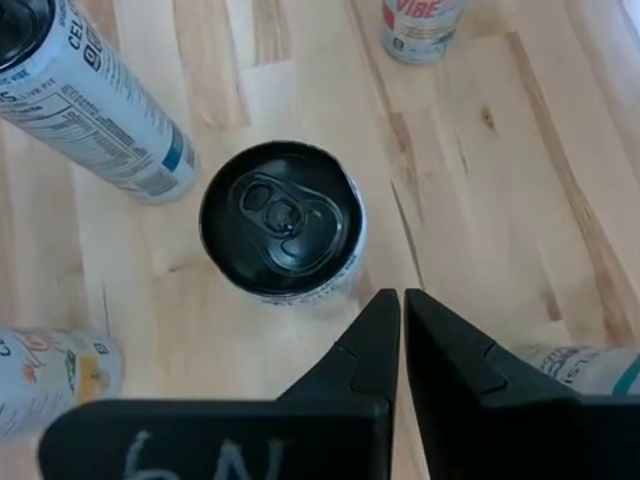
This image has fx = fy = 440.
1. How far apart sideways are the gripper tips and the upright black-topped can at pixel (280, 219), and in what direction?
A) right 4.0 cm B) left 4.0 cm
B
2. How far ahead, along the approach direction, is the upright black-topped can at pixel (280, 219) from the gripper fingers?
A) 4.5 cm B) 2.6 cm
A
